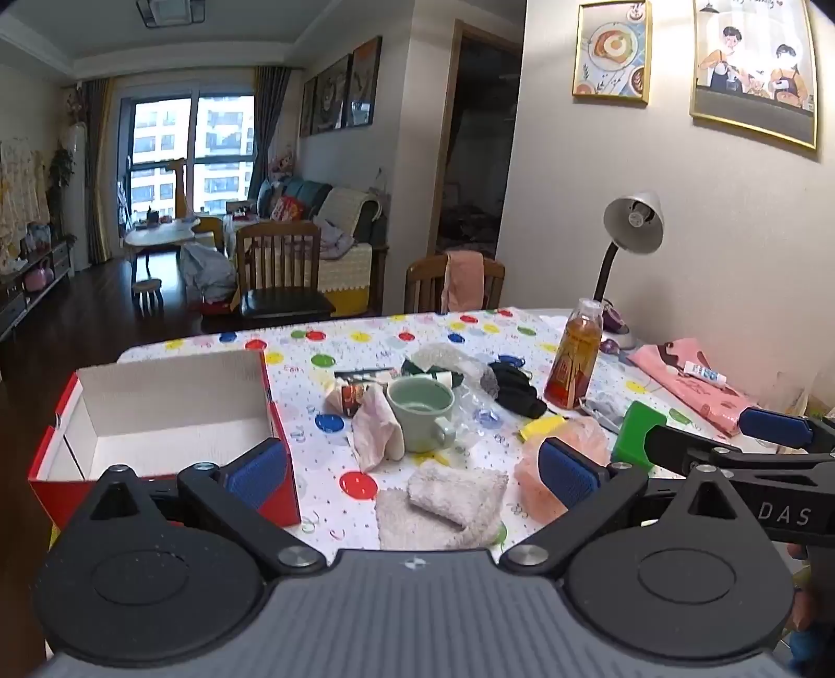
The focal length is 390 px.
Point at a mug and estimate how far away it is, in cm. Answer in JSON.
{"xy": [416, 394], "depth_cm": 52.8}
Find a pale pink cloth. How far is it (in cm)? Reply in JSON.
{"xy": [462, 292], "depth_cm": 143.4}
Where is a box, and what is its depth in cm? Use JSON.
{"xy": [163, 415], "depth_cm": 44.7}
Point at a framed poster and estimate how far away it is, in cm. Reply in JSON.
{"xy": [613, 57], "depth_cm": 82.9}
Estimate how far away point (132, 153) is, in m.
3.416
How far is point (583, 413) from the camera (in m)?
0.613
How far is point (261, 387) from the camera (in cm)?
49.7
